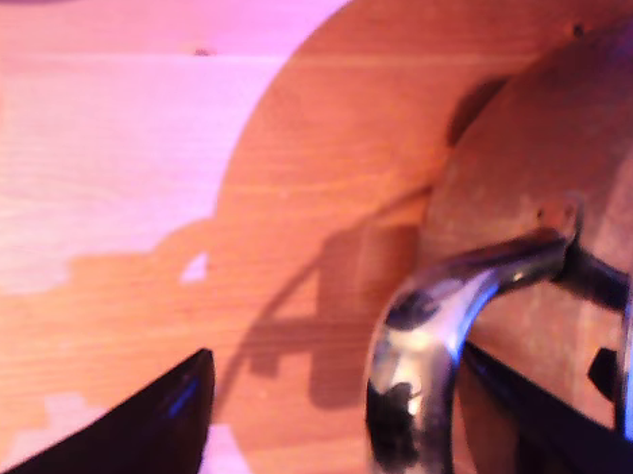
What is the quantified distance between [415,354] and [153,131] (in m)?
0.12

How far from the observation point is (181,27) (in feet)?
0.62

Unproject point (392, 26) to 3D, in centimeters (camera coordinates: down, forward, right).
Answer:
(-7.1, 20.5, 2.5)

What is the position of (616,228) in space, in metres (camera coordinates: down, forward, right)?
(-0.001, 0.111, 0.054)

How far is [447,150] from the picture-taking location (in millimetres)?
213

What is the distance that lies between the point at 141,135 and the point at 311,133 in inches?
2.12

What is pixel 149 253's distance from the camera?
0.19 m

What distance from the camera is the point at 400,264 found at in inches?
8.32

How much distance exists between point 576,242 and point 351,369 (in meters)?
0.11

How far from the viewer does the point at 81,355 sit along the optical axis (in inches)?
7.47

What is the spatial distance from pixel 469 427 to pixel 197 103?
4.98 inches

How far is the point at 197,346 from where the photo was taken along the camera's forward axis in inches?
7.78

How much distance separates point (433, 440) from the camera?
0.10 metres

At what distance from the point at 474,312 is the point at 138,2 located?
14.1 cm

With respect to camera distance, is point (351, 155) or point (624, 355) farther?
point (351, 155)

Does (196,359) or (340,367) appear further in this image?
(340,367)

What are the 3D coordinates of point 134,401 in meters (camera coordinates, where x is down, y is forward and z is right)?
(0.028, 0.105, -0.031)

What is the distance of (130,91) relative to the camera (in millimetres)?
188

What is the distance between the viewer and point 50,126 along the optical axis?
183 mm

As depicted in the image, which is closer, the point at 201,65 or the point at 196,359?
the point at 196,359

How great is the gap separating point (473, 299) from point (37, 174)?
0.14 m
